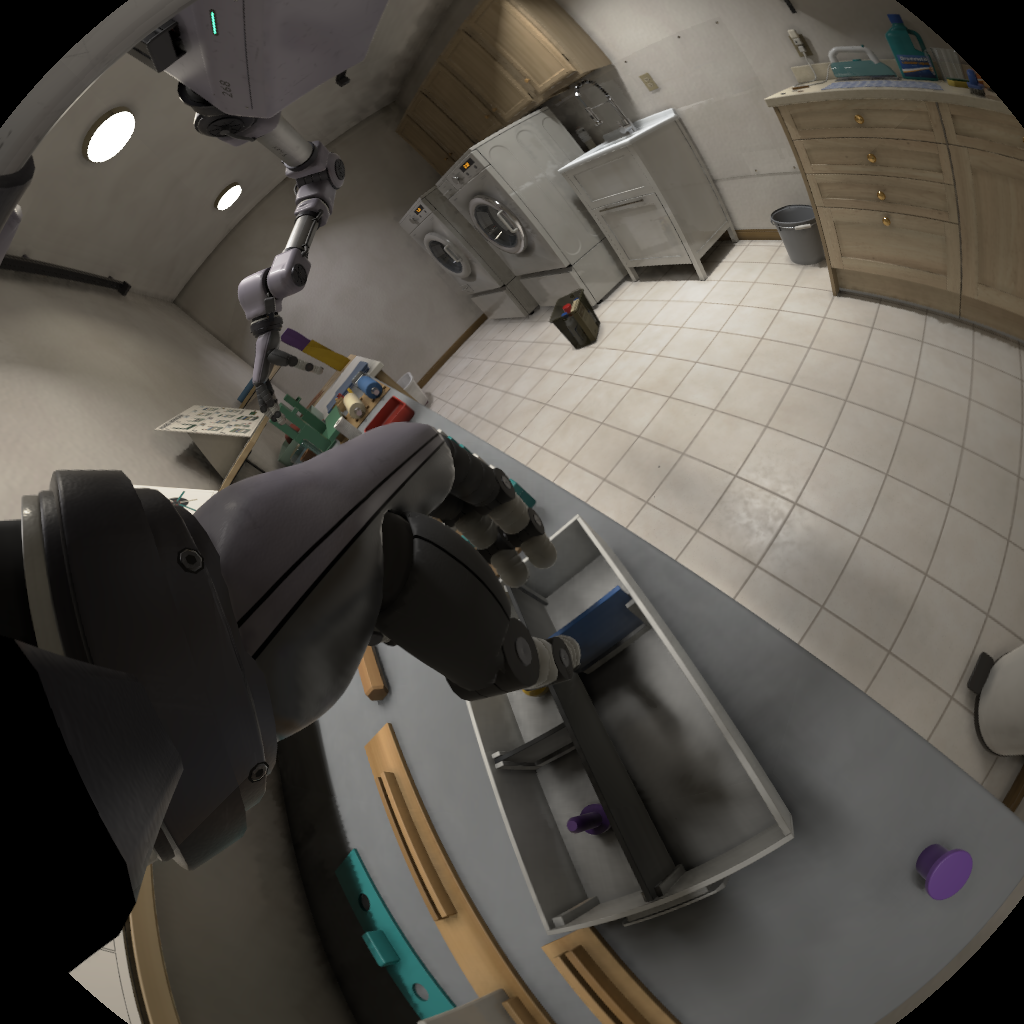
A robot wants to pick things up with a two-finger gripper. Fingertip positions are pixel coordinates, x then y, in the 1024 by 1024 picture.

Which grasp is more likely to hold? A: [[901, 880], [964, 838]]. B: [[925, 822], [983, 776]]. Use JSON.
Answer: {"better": "A", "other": "slips"}

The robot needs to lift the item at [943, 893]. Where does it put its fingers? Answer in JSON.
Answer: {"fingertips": [[900, 899], [964, 821]]}

